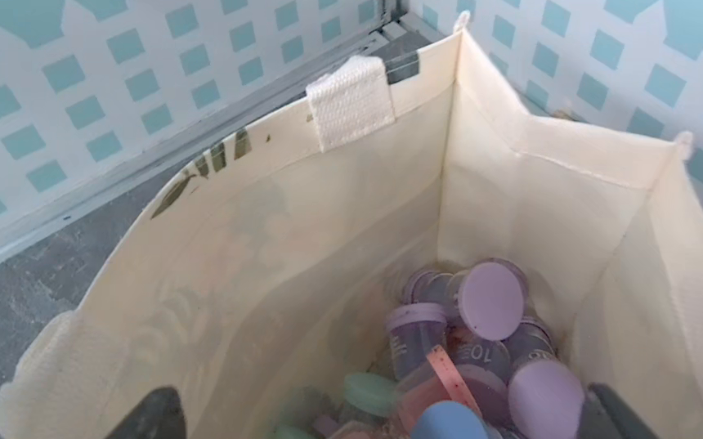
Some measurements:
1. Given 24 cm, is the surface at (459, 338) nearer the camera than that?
Nope.
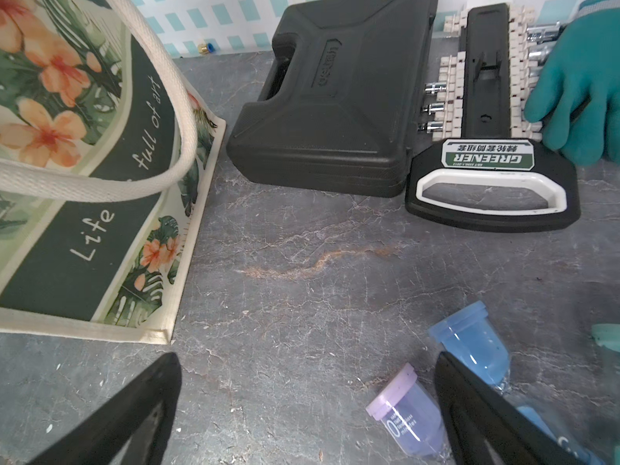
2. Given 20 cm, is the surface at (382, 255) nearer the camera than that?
Nope.
